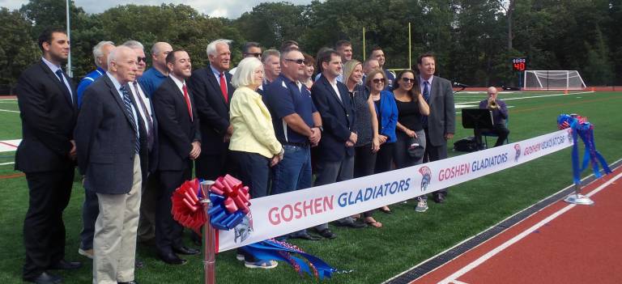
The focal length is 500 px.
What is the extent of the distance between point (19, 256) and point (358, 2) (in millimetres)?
63238

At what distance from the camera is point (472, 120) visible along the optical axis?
10.3m

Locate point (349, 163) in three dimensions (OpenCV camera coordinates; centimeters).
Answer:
(41, 23, 527)

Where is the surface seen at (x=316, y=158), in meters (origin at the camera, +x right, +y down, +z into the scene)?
(0.05, 0.18, 5.16)

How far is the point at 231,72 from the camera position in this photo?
5332 mm

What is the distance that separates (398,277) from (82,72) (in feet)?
157

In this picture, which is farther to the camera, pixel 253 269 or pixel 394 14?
pixel 394 14

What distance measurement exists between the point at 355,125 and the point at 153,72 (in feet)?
6.84

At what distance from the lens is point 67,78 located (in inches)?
156

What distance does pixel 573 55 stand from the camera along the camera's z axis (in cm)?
5362

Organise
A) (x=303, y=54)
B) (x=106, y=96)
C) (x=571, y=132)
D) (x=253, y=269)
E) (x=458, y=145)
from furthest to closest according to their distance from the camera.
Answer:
(x=458, y=145), (x=571, y=132), (x=303, y=54), (x=253, y=269), (x=106, y=96)

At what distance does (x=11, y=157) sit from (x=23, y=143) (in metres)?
7.37

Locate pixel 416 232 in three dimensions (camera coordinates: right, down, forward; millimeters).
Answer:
(1110, 952, 5238)

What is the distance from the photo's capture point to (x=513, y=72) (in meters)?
49.6

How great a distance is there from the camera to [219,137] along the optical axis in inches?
188

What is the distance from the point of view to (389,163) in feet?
19.6

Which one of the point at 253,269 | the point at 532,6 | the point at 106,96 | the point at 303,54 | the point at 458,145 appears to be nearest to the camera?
the point at 106,96

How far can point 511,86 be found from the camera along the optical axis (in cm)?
4531

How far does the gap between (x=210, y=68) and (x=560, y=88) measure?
44582mm

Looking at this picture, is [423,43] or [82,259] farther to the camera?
[423,43]

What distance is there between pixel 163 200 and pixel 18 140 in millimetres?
10595

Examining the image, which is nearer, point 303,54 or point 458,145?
point 303,54

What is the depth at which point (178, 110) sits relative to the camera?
4184 millimetres
